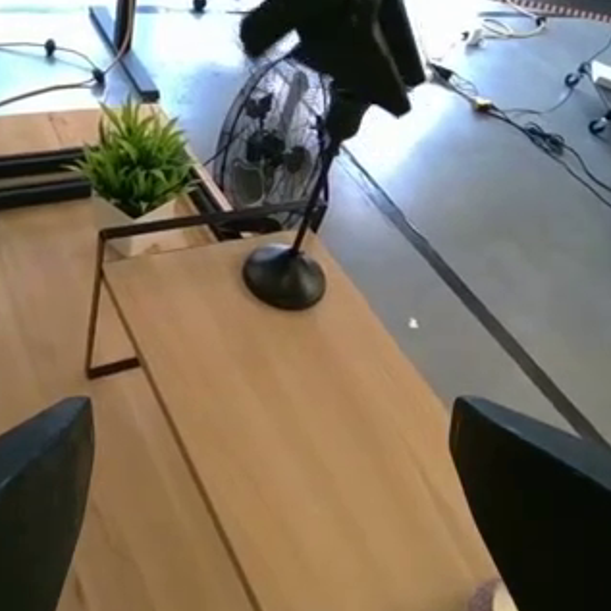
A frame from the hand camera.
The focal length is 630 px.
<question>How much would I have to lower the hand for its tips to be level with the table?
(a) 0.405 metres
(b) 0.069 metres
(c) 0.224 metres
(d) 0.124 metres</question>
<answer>a</answer>
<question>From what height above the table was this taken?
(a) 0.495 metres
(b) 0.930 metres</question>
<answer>a</answer>
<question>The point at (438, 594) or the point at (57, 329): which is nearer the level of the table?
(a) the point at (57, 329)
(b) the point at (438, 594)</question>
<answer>a</answer>
